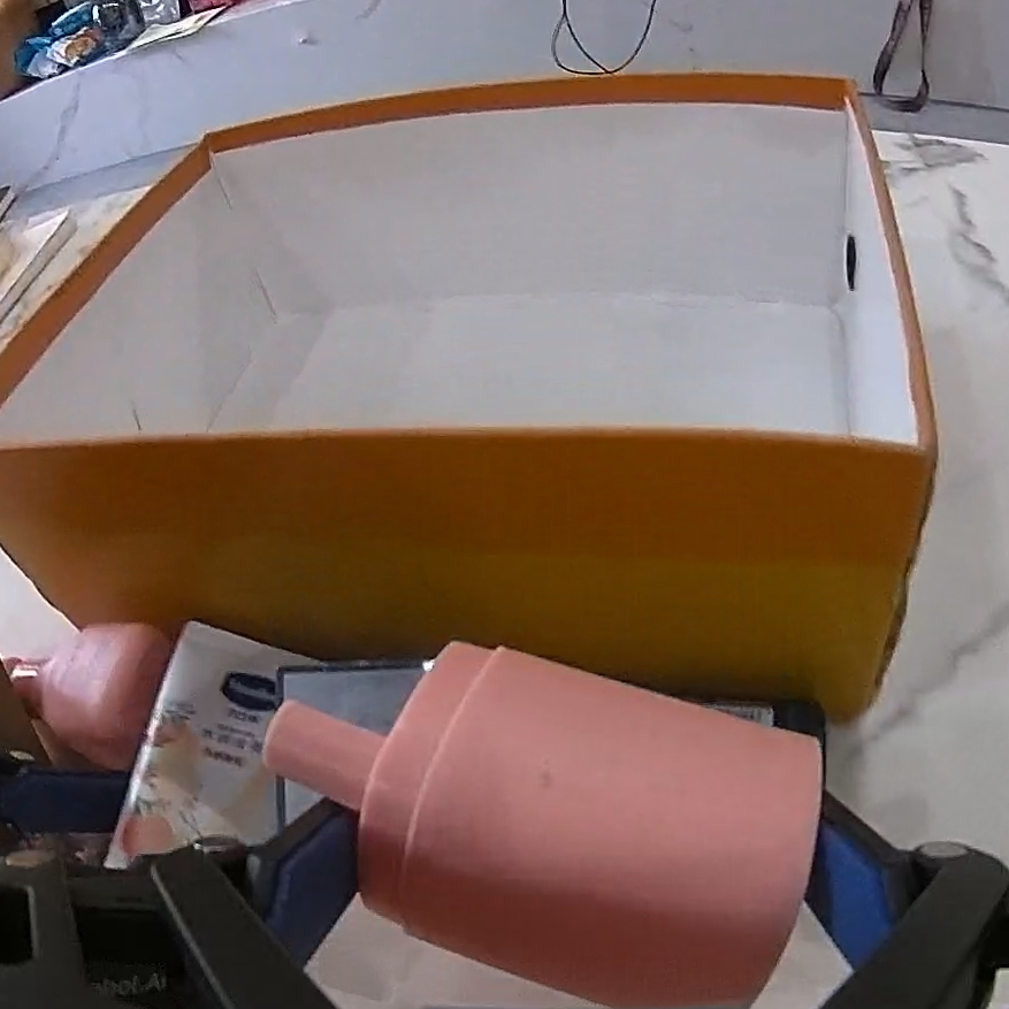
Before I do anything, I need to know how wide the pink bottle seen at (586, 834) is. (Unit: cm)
approx. 4.7 centimetres
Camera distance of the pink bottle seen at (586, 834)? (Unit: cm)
approx. 11.5 centimetres
